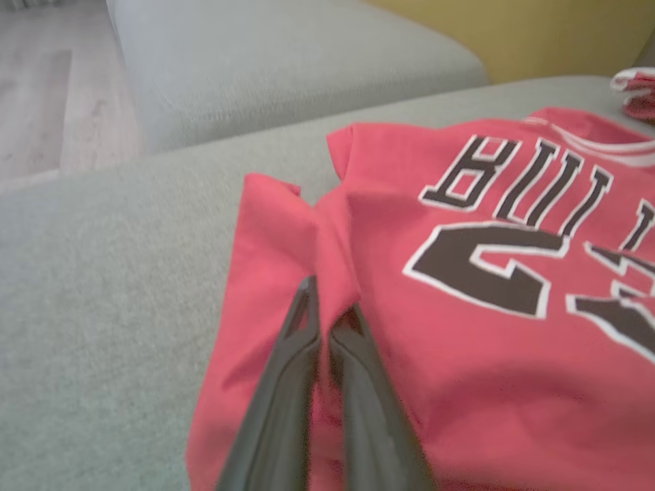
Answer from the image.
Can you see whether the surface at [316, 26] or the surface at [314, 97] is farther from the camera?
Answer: surface at [316, 26]
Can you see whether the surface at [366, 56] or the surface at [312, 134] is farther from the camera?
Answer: surface at [366, 56]
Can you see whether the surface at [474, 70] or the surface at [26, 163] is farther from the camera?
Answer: surface at [26, 163]
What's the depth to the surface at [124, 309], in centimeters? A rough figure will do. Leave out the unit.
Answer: 15
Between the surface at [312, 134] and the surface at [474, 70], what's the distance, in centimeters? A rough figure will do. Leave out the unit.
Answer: 43
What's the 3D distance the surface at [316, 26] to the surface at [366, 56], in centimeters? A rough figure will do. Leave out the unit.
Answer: 12
